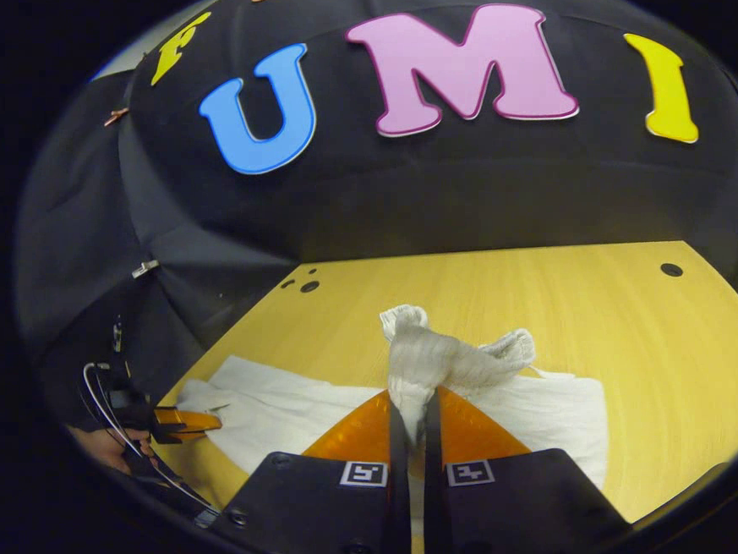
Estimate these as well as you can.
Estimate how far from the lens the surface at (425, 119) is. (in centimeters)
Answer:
Roughly 39.8 centimeters.
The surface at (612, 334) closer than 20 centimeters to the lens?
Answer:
No.
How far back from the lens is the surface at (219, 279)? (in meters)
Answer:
Roughly 0.803 meters.
